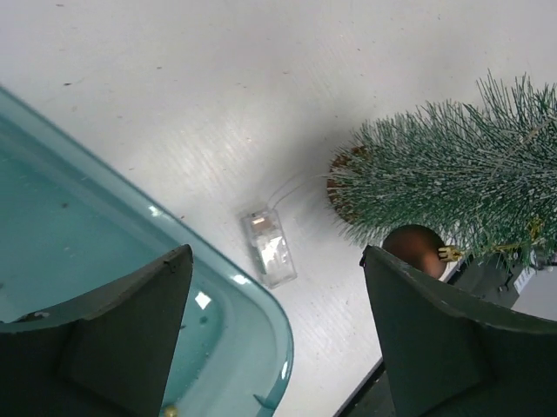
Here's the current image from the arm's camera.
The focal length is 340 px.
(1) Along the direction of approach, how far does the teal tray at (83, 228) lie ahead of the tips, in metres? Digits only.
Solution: 0.088
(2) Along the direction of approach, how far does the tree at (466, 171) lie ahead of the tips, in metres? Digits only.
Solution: 0.080
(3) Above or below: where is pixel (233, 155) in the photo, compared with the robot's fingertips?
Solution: above
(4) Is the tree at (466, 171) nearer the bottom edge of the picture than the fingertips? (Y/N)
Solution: N
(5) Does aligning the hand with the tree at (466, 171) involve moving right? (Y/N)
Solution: Y
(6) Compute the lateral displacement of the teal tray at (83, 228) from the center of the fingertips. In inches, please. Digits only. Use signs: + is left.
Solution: 6.4
